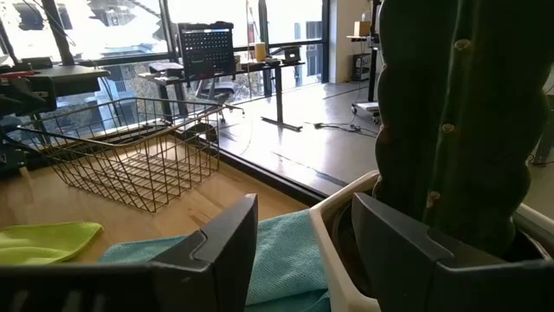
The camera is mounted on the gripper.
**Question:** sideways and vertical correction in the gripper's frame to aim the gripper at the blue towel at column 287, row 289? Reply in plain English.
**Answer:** The in-plane displacement from the gripper axis to the blue towel at column 287, row 289 amounts to 0.4 centimetres to the left and 15.5 centimetres down.

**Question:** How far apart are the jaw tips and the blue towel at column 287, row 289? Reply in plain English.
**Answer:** From the fingertips, the distance to the blue towel at column 287, row 289 comes to 19.0 centimetres.

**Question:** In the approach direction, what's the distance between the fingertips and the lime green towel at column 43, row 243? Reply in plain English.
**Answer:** Ignoring sideways offset, the lime green towel at column 43, row 243 is ahead of the fingertips along the gripper's pointing direction by 20.6 centimetres.

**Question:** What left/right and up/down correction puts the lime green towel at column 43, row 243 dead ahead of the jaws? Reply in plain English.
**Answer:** To face the lime green towel at column 43, row 243 head-on, the hand should translate 32.4 centimetres to the left and 18.0 centimetres down.

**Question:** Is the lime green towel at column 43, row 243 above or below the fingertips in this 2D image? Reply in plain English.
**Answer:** In the 2D image, the lime green towel at column 43, row 243 is below the fingertips.

